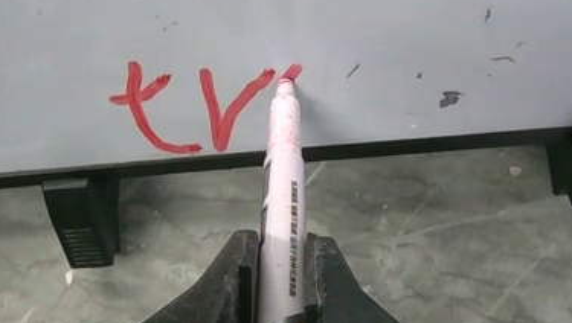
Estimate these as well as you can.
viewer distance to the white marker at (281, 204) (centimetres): 14.8
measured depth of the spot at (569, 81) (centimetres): 17.0
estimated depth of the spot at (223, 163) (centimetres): 18.3
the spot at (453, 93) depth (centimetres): 17.1
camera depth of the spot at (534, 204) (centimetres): 22.6
